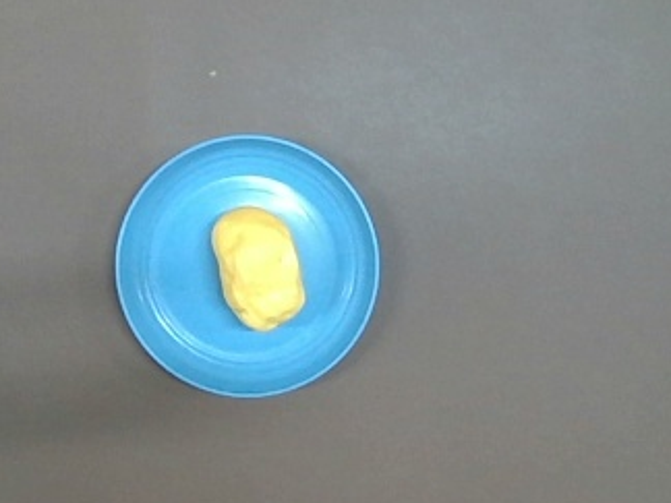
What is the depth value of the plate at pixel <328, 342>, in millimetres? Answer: 621 mm
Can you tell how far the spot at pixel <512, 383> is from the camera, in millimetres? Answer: 650 mm
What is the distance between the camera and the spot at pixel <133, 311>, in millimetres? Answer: 604 mm
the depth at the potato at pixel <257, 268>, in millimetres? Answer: 571 mm
